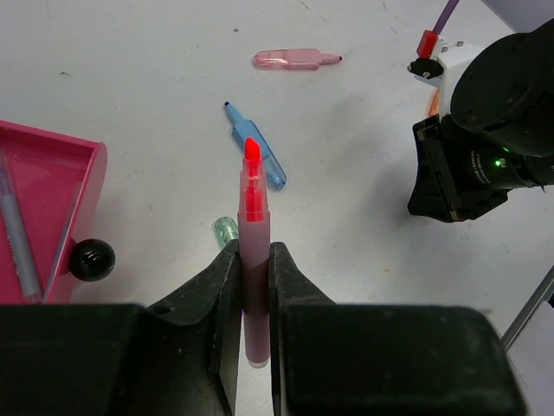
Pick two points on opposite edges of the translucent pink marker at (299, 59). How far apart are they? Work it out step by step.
Physical size: about 11.7 cm
Edges: (253, 59), (341, 59)
Apparent size = 341 - 253 = 88 px
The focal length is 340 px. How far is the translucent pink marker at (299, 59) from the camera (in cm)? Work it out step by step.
Depth = focal length * physical size / apparent size = 340 * 11.7 / 88 = 45.2 cm
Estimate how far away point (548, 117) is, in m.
0.185
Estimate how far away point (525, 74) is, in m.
0.178
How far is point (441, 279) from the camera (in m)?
0.381
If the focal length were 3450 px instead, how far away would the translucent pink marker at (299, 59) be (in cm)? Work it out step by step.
Depth = focal length * physical size / apparent size = 3450 * 11.7 / 88 = 458.7 cm
